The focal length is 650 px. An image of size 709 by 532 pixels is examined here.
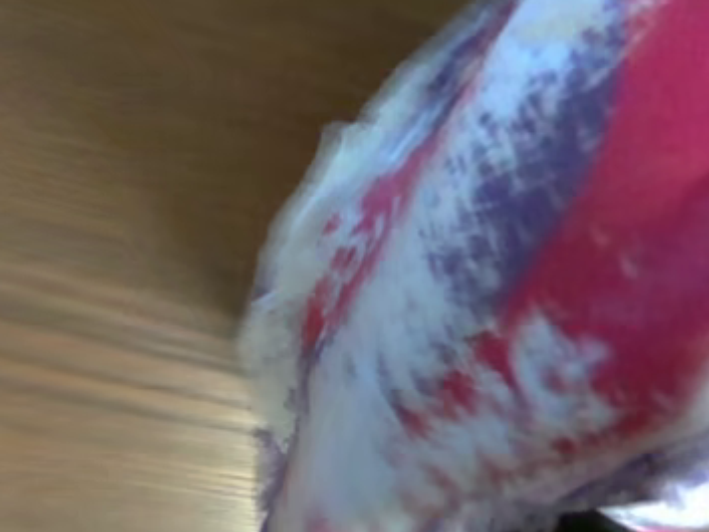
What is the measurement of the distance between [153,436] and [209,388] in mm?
23

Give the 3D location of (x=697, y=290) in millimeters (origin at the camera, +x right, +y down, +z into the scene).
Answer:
(38, 3, 79)

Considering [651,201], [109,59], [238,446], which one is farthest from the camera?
[238,446]

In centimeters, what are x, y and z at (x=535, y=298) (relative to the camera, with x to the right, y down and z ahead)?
(2.1, 0.4, 8.1)

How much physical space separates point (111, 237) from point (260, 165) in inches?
1.70

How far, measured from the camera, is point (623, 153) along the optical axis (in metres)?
0.080

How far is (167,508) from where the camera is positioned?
0.194m

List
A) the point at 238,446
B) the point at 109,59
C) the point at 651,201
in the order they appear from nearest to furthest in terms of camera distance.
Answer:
1. the point at 651,201
2. the point at 109,59
3. the point at 238,446

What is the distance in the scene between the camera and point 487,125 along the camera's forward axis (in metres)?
0.085

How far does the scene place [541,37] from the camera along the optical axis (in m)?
0.084

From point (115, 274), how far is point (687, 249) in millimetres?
133

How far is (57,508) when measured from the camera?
0.182 m

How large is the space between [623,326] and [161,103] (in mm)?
119

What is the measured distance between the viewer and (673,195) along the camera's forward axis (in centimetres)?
8.0

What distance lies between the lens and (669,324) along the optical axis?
8.0 centimetres

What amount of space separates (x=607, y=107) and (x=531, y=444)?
0.040m

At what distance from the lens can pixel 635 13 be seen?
0.082 meters

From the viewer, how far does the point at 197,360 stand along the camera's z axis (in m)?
0.182

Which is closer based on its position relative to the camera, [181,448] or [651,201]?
[651,201]

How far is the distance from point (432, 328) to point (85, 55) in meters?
0.113

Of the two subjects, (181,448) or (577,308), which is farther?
(181,448)

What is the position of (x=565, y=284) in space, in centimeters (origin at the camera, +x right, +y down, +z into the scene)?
(2.4, 0.2, 8.1)
